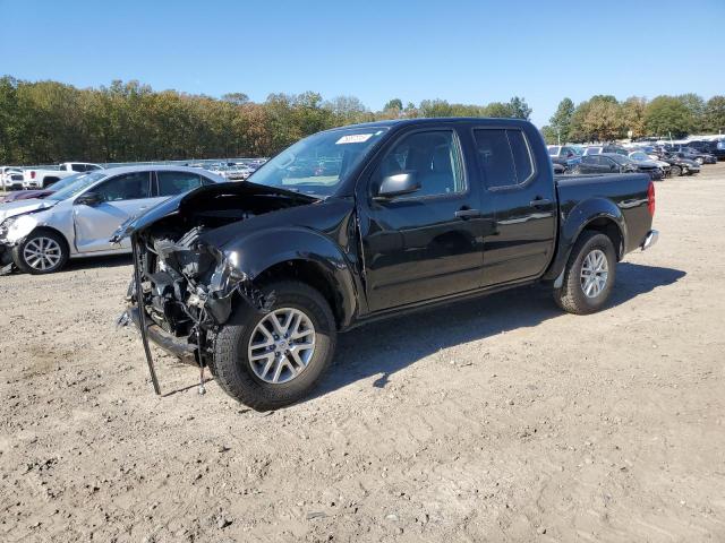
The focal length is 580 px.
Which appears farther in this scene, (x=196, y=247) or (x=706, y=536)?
(x=196, y=247)

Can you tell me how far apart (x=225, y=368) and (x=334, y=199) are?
55.8 inches

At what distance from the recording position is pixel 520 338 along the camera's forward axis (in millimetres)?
5391

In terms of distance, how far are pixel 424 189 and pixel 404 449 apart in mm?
2127

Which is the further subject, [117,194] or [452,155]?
[117,194]

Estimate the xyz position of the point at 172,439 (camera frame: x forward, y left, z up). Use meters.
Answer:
(3.63, 1.18, -1.05)

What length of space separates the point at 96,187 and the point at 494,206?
6978 millimetres

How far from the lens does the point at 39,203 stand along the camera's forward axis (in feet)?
30.6

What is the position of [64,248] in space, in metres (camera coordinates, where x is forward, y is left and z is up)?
(9.20, 4.70, 0.37)

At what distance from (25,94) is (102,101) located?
7620 millimetres

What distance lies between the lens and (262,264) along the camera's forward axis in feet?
12.2

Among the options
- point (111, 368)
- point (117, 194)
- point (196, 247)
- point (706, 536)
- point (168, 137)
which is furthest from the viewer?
point (168, 137)

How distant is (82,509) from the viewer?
9.66 ft

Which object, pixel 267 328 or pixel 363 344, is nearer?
pixel 267 328

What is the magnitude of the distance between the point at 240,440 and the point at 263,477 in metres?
0.46

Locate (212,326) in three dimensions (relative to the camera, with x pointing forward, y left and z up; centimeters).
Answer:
(375, 96, -35)

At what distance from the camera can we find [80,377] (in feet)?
15.3

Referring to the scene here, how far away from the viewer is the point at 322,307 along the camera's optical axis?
13.4 ft

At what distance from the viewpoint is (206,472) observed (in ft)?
10.7

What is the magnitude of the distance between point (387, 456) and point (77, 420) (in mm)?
2129

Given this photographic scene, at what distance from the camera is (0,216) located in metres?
9.47

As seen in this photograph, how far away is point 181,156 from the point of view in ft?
216

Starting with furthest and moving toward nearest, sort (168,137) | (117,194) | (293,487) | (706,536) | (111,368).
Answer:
(168,137) > (117,194) > (111,368) > (293,487) > (706,536)
